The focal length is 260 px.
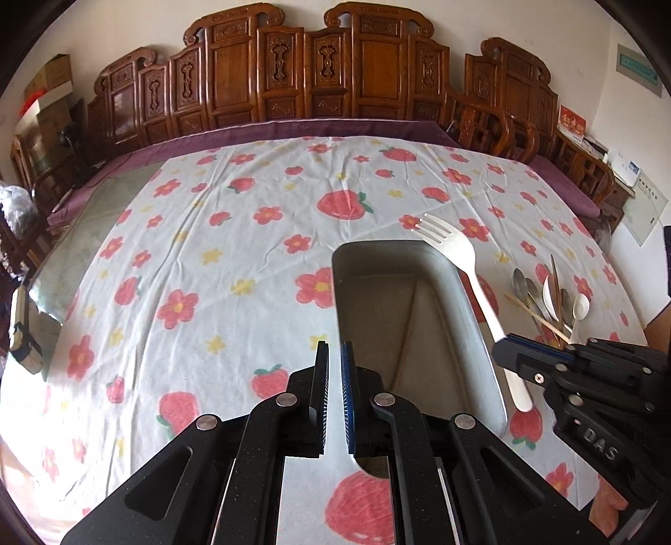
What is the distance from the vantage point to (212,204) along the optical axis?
0.386 metres

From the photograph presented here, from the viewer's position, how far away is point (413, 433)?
63mm

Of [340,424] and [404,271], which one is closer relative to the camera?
[340,424]

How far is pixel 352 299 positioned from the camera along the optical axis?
273mm

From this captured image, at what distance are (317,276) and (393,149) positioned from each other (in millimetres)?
414

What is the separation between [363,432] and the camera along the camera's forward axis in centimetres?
7.0

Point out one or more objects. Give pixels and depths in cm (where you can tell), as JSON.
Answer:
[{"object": "metal tray", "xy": [447, 321], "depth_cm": 25.5}, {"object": "fork", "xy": [470, 268]}, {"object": "strawberry-print cloth", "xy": [235, 235], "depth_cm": 33.6}]

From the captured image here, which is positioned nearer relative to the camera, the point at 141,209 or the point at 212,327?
the point at 212,327

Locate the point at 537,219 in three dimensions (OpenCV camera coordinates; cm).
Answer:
(41.6, -13.6, 39.9)

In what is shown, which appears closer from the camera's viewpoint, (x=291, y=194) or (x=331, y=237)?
(x=331, y=237)

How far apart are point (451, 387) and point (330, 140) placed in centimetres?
56.8

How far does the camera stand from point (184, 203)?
15.46 inches

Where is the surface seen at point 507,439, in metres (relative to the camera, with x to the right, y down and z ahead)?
(0.167, 0.150, 0.176)

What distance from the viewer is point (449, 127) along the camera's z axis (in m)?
0.931

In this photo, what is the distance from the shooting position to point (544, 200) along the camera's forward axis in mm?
458

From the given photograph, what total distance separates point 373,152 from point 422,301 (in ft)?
1.276

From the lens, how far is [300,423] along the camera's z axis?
7.5 centimetres

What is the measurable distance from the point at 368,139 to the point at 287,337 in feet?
1.739
